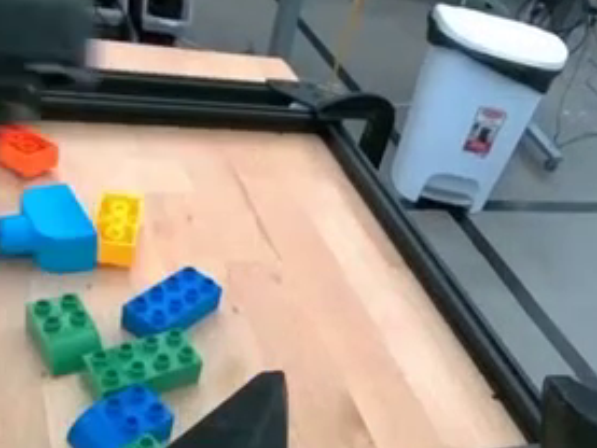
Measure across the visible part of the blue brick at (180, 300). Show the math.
Physical size ≈ 6.6 cm
Edge pixels: (130, 331), (211, 282)
Size in pixels = √((211 - 130)² + (331 - 282)²) = 95 px
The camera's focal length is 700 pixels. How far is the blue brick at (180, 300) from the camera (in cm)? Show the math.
Depth = focal length · physical size / size in pixels = 700 · 6.6 / 95 = 48.6 cm
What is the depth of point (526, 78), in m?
2.096
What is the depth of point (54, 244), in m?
0.461
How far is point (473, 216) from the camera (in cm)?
245.5
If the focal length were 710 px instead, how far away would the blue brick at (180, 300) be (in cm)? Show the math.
Depth = focal length · physical size / size in pixels = 710 · 6.6 / 95 = 49.3 cm
